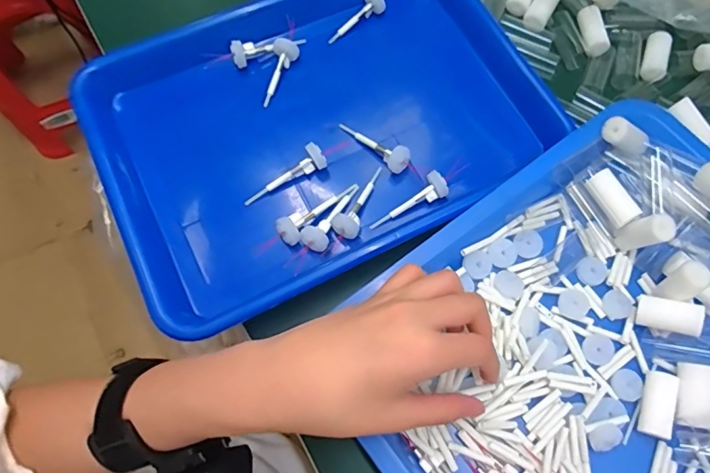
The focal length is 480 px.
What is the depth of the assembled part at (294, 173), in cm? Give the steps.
Edges: (244, 203), (326, 162)
Actual span ≈ 7.0 cm
Span in pixels = √((326 − 244)² + (203 − 162)²) = 92 px
Distance from the camera = focal length × actual span / span in pixels = 480 × 7.0 / 92 = 36.5 cm
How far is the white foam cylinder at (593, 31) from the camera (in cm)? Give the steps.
Edges: (584, 7), (600, 55)
Actual span ≈ 4.6 cm
Span in pixels = √((600 − 584)² + (55 − 7)²) = 51 px
Distance from the camera = focal length × actual span / span in pixels = 480 × 4.6 / 51 = 43.3 cm
